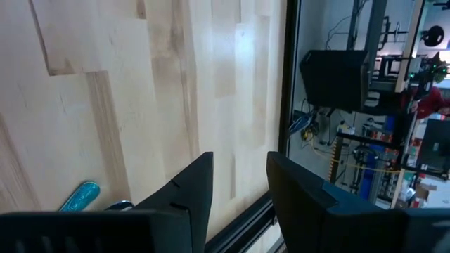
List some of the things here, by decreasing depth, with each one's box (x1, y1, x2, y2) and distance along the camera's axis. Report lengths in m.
black monitor: [418, 119, 450, 171], 2.533 m
blue cable bundle: [289, 112, 312, 135], 0.475 m
teal glossy object: [60, 181, 101, 212], 0.206 m

